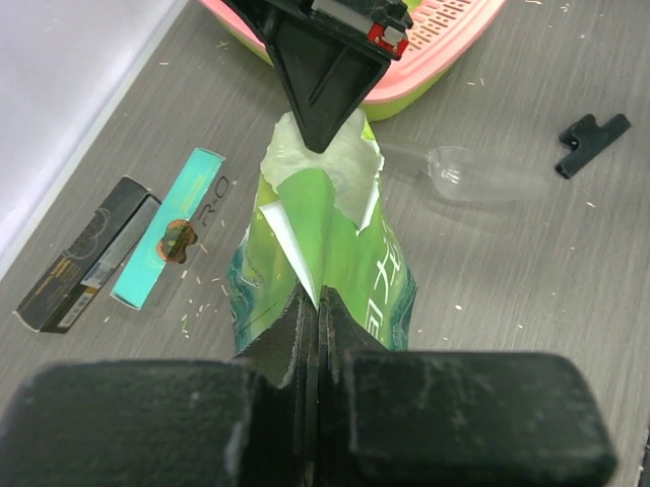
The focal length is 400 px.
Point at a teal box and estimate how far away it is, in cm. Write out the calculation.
Position in the image: (168, 238)
Opposite edges: (134, 307), (221, 156)
Apparent span = √((221 − 134)² + (307 − 156)²) = 174 px
True span ≈ 18.6 cm
Depth = focal length × true span ÷ apparent span = 400 × 18.6 ÷ 174 = 42.8 cm
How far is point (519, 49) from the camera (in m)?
0.50
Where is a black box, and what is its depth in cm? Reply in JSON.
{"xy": [86, 255], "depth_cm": 42.9}
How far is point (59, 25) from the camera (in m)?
0.48
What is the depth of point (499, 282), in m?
0.41
